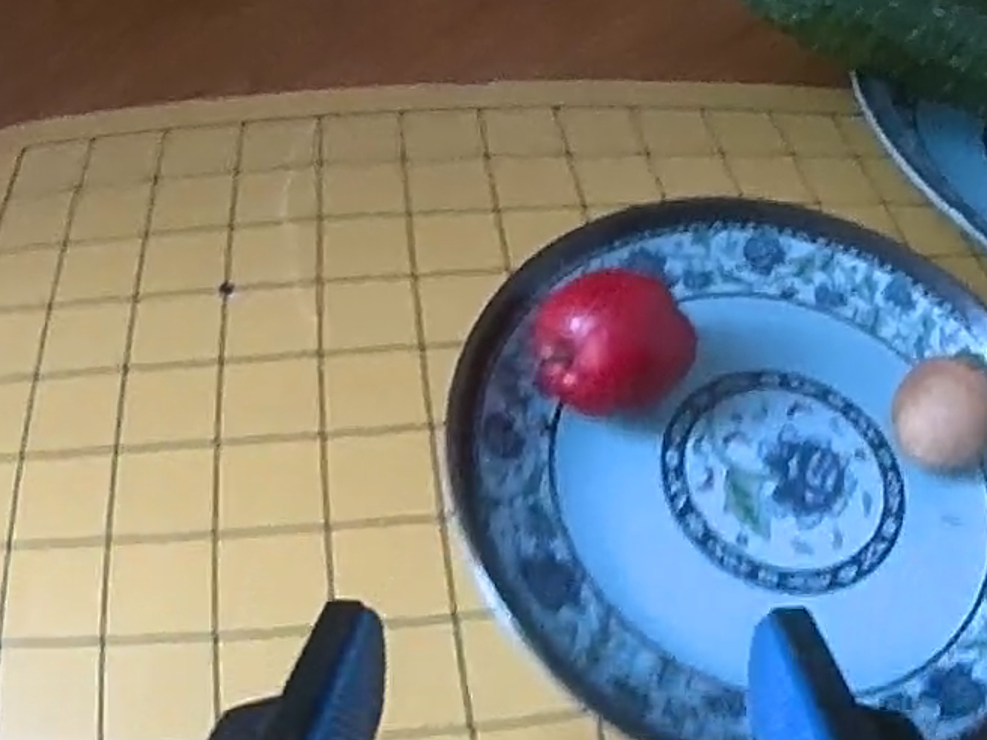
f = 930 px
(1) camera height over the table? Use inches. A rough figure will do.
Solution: 7
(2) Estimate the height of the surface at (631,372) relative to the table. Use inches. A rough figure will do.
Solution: 1
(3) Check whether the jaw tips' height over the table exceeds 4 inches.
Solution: No.
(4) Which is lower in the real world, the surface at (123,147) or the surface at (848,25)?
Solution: surface at (123,147)
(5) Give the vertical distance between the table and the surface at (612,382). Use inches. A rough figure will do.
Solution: 1
